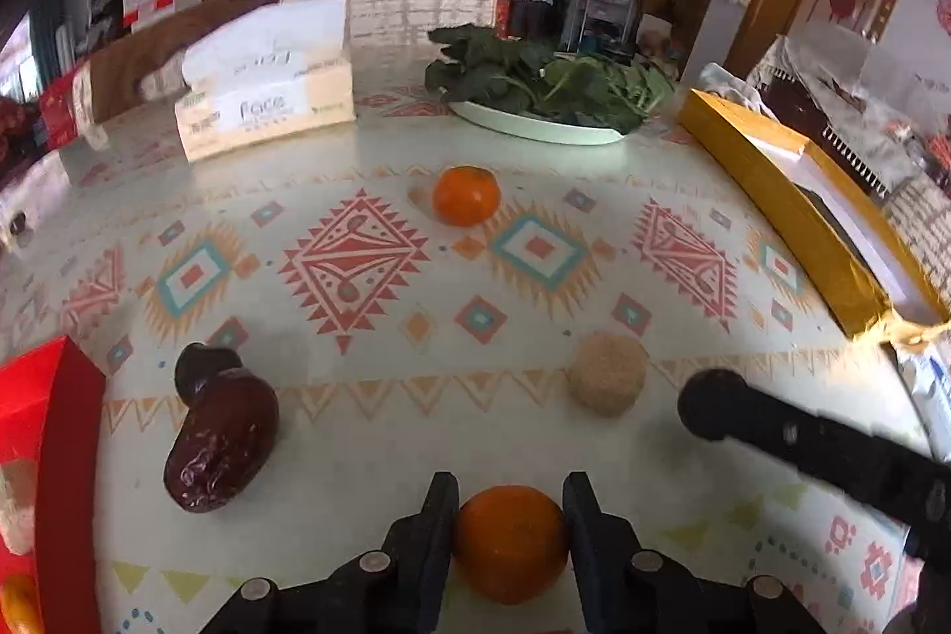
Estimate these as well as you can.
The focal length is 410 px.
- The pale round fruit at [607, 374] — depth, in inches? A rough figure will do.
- It's about 6 in away.
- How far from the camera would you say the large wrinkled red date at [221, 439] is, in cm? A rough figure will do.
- Its depth is about 10 cm.
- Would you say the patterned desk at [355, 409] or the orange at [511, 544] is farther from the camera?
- The patterned desk is the more distant one.
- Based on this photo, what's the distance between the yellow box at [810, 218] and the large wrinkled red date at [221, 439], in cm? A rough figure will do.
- ~36 cm
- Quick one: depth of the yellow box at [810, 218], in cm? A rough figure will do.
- Close to 23 cm.
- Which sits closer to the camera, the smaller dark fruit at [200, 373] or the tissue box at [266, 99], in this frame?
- Looks like the smaller dark fruit.
